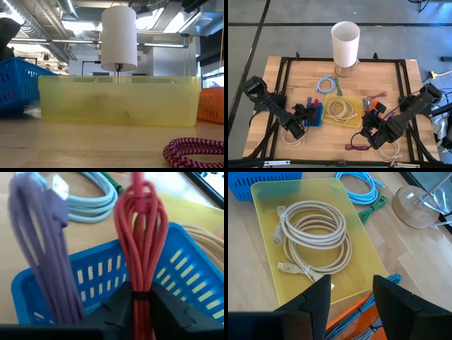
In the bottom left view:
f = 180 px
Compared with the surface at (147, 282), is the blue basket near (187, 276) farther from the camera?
yes
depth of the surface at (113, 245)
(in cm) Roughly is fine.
about 12 cm
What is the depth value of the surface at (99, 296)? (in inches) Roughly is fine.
about 6 in
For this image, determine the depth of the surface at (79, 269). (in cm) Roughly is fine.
about 12 cm
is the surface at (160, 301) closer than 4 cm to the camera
no
